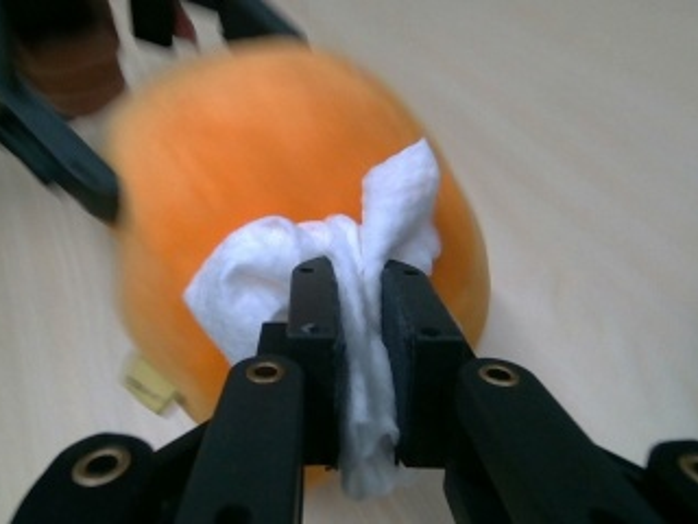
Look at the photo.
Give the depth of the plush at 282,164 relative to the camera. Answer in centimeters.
Around 13.1 cm.
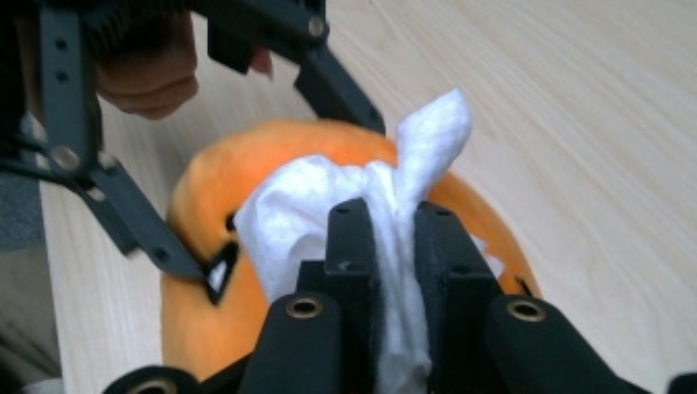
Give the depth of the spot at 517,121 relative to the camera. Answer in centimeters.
Around 28.8 cm.
